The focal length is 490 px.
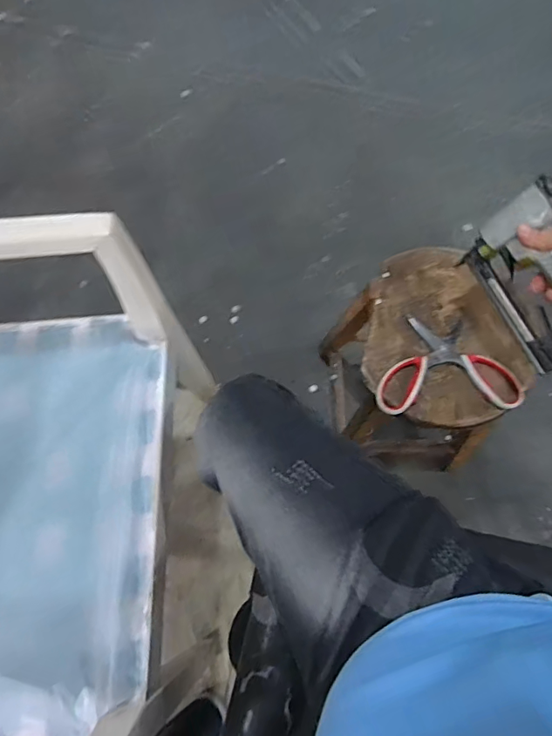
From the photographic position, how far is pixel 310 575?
1.593 feet

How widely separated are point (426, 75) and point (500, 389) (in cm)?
113.5

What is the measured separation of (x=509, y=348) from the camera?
65.4 centimetres

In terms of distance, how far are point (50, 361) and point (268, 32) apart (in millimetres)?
1413

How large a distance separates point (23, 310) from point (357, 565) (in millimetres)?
1128

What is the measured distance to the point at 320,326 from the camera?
118.2 centimetres

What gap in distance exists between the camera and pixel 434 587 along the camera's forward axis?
1.446 ft

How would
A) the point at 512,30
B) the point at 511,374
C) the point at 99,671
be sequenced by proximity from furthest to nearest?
the point at 512,30, the point at 511,374, the point at 99,671

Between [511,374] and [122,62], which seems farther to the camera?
[122,62]

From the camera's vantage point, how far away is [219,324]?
1.184 meters

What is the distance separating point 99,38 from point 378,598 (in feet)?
5.728

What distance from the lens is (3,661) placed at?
56.8 centimetres

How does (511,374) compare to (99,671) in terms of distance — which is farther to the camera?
(511,374)

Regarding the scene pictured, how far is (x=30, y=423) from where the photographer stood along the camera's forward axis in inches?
25.89

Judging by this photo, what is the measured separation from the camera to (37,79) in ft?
4.685

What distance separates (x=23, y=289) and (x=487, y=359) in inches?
43.90

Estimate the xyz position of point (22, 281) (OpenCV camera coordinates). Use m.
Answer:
(-0.627, -0.212, 1.250)

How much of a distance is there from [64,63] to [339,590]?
1614mm

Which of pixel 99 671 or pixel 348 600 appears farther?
pixel 99 671

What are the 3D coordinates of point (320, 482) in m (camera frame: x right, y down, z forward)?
(0.047, 0.119, 0.499)

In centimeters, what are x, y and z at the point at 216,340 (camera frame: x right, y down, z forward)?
(-14.0, -6.3, 118.1)

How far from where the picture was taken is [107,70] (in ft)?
4.736

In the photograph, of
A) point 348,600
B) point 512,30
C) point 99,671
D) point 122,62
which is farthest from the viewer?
point 122,62
